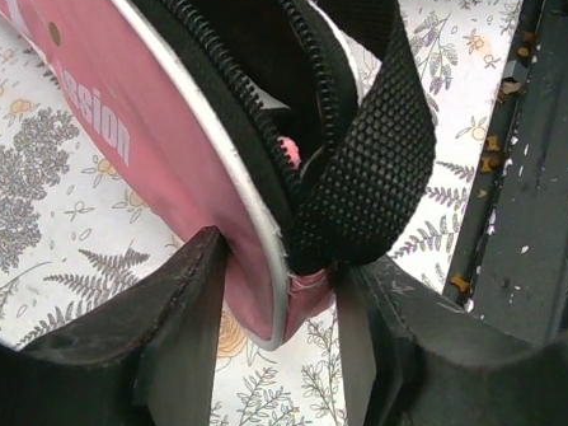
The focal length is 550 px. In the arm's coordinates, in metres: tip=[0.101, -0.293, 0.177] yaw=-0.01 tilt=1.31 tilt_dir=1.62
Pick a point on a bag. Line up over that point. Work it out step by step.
Bag: at (262, 131)
Where the gripper would land: (285, 238)
Gap right in the image ≈ 0.002 m
Gap up in the image ≈ 0.014 m
Image right, in the arm's axes = (cos(yaw), sin(yaw)) = (cos(-0.01), sin(-0.01)) = (1.000, -0.010)
Image up, in the arm's axes = (-sin(yaw), cos(yaw)) = (0.010, 1.000)
Move = gap right × image right + gap up × image up = 0.002 × (1.000, -0.010) + 0.014 × (0.010, 1.000) = (0.002, 0.014) m
Goal = tip + move = (0.101, -0.293) + (0.002, 0.014) = (0.103, -0.279) m
Distance to move = √(0.002² + 0.014²) = 0.014 m
Lined up to begin with (within 0.02 m)? 0.014 < 0.02, so yes
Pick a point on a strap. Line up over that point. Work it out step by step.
Strap: at (356, 209)
Where the gripper would land: (285, 238)
Gap right in the image ≈ 0.021 m
Gap up in the image ≈ -0.005 m (measured parallel to the ground, though from here the point appears above the landing spot)
Image right, in the arm's axes = (cos(yaw), sin(yaw)) = (cos(-0.01), sin(-0.01)) = (1.000, -0.010)
Image up, in the arm's axes = (-sin(yaw), cos(yaw)) = (0.010, 1.000)
Move = gap right × image right + gap up × image up = 0.021 × (1.000, -0.010) + (-0.005) × (0.010, 1.000) = (0.021, -0.005) m
Goal = tip + move = (0.101, -0.293) + (0.021, -0.005) = (0.122, -0.298) m
Distance to move = √(0.021² + (-0.005)²) = 0.022 m
Lined up to begin with (within 0.02 m)? 0.022 ≥ 0.02, so no
